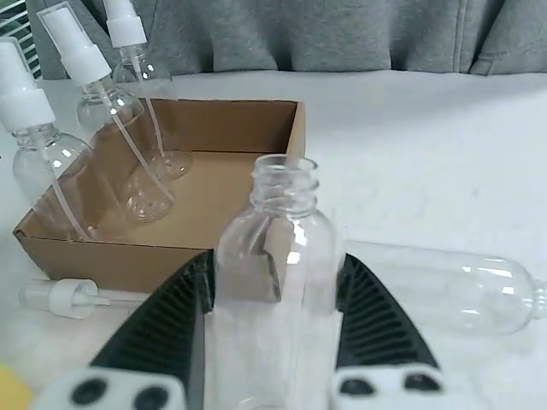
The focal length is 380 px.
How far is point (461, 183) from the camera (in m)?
0.327
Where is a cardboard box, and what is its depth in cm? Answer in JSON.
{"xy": [226, 134], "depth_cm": 36.3}
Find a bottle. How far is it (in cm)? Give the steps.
Location: (113, 115)
Edge pixels: (81, 124), (134, 96)
Size in pixels = sqrt((134 - 81)^2 + (124 - 96)^2) = 60 px
True size ≈ 4.2 cm
Distance = focal length * true size / size in pixels = 380 * 4.2 / 60 = 26.6 cm
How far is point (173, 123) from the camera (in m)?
0.348
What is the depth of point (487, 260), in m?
0.268
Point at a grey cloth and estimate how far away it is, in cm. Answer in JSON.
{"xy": [436, 36], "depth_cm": 42.0}
